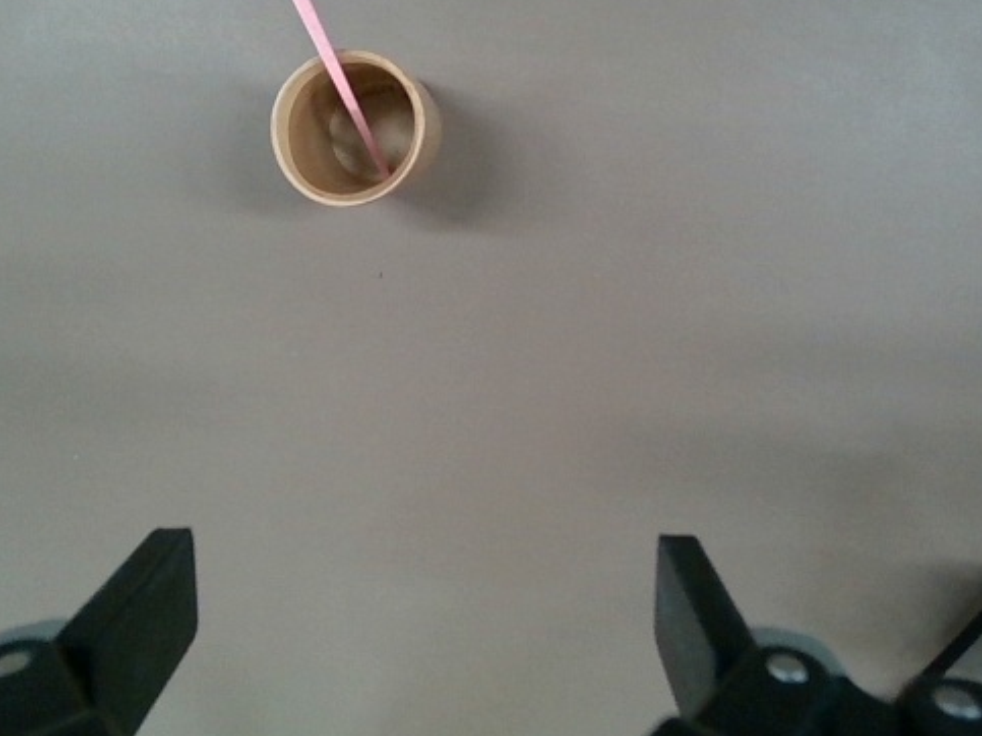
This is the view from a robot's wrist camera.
According to the camera on the gripper, do we move up or down to point at the tan cup?
Answer:
up
Tell me whether the tan cup is left or right of the end effector.
Answer:
left
How far away along the pointing direction is the tan cup from the gripper fingertips, in inches?
Answer:
13.5 inches
